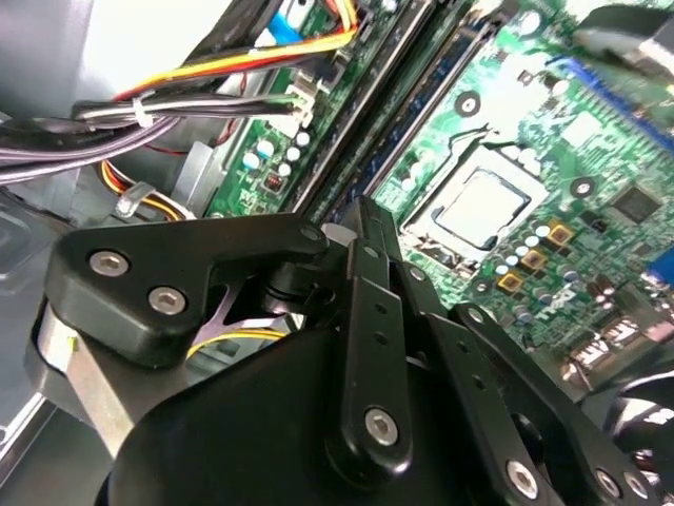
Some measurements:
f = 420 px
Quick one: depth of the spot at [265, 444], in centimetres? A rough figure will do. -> About 6 centimetres from the camera.
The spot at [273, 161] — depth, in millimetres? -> Close to 205 millimetres.
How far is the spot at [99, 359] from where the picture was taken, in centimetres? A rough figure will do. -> Looks like 7 centimetres.
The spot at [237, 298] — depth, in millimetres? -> That's 112 millimetres.
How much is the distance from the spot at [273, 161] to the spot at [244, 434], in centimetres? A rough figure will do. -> It's about 16 centimetres.
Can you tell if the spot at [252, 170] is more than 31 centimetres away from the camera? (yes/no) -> no
